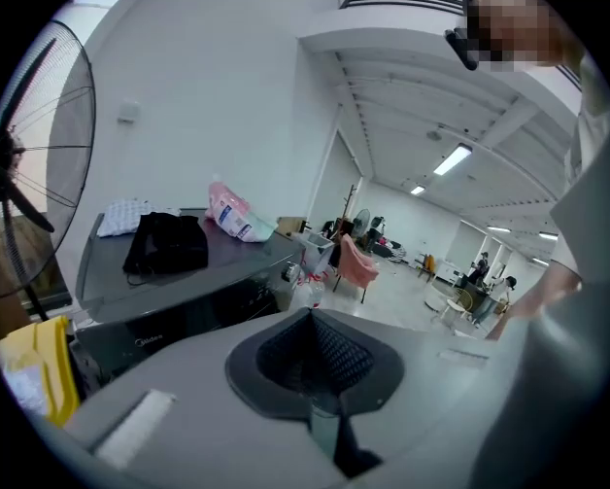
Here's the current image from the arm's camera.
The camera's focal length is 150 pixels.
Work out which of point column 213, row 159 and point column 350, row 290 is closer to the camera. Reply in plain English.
The nearer one is point column 213, row 159.

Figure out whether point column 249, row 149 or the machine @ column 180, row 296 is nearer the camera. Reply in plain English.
The machine @ column 180, row 296, I think.

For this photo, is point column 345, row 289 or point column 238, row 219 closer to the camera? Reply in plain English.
That would be point column 238, row 219.

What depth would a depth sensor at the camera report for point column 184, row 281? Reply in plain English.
Somewhere near 8.0 inches.

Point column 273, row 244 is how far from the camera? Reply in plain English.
It's roughly 18.2 inches from the lens.

